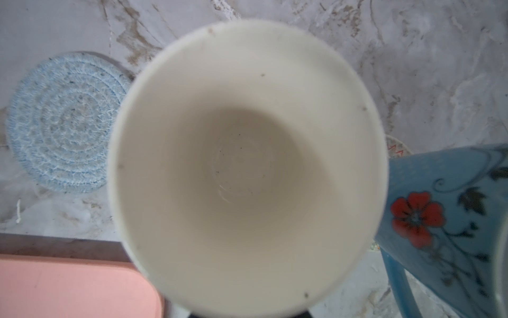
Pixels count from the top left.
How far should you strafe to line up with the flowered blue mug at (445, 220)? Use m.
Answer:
Right 0.084 m
